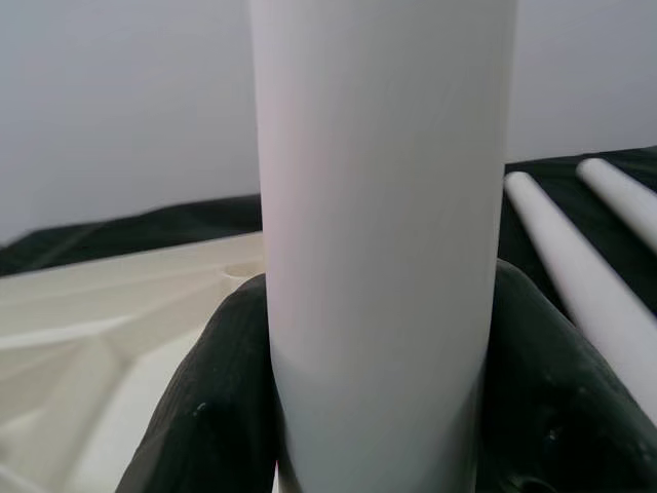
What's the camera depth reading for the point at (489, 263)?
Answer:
~6.0 centimetres
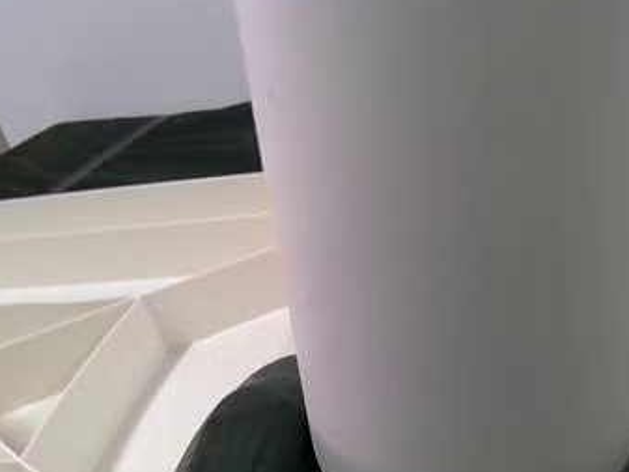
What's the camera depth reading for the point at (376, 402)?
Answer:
~6.0 centimetres
